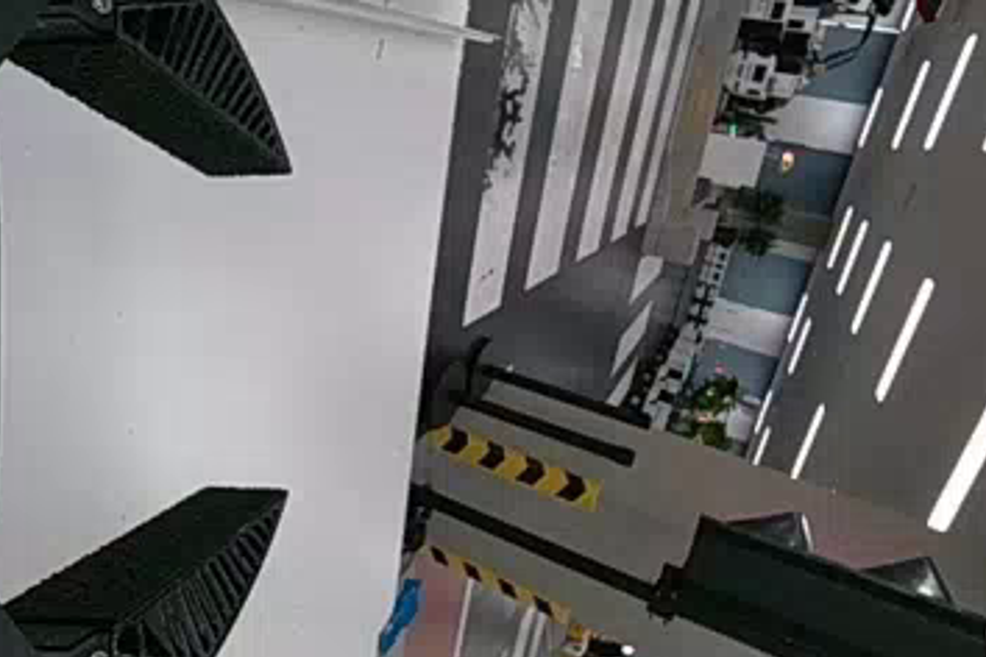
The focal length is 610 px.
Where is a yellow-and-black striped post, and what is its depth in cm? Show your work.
Pixel: (469, 449)
Edges: (431, 433), (597, 498)
Size in the image = √((597 - 431)² + (498 - 433)²) = 178 px
Physical size ≈ 79.2 cm
Depth = focal length × physical size / size in the image = 610 × 79.2 / 178 = 271.4 cm
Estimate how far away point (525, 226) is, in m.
3.091
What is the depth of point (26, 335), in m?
0.309
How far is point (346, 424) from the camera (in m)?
0.618
